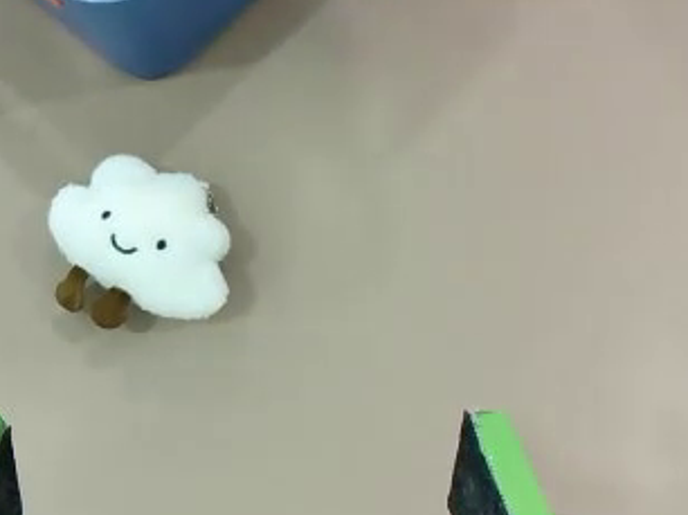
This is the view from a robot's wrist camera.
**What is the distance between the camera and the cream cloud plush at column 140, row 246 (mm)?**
390

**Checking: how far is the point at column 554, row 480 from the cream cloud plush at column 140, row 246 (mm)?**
240

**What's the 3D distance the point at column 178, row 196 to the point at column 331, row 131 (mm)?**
99

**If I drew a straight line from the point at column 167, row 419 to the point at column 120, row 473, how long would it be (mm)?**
37

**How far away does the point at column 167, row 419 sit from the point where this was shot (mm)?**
404

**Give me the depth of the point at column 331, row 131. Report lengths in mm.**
451

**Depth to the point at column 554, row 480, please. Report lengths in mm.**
399

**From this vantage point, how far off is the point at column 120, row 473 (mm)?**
395

